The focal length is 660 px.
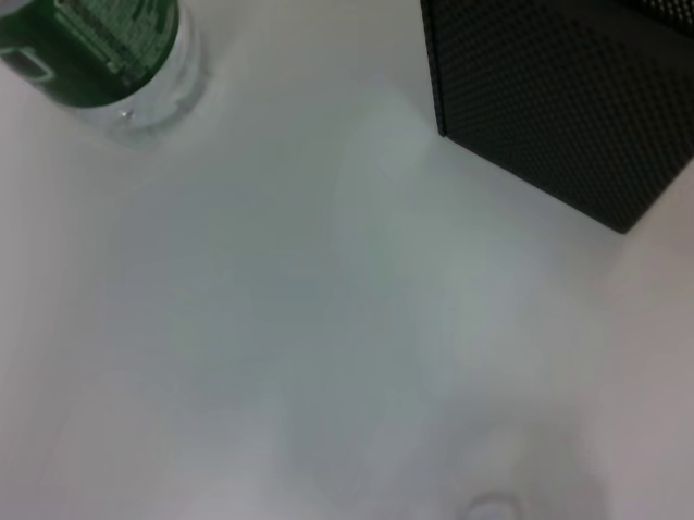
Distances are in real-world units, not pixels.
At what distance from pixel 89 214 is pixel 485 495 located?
170 mm

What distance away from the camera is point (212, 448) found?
219mm

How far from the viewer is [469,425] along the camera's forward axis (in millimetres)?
206

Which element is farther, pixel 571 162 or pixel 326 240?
pixel 326 240

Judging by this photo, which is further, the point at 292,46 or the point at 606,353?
the point at 292,46

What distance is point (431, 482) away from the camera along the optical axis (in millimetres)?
205

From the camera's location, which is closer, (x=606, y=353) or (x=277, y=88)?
(x=606, y=353)

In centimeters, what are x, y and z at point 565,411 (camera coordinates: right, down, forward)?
(6.7, 4.7, 20.2)

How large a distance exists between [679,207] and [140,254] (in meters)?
0.183

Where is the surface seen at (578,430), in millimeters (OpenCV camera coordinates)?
(70, 52, 201)

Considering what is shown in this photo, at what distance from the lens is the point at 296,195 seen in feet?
0.768

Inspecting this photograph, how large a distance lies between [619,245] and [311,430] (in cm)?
11.5

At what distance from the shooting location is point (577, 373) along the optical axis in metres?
0.204

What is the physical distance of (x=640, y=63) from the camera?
0.411 ft

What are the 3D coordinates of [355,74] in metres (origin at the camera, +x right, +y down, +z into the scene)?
(0.003, -0.067, 0.240)

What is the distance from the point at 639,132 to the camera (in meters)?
0.148

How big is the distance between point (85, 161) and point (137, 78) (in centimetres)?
4.8

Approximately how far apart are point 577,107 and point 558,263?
7.1cm

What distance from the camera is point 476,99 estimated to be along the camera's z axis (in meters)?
0.184

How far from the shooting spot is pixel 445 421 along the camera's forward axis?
0.682ft
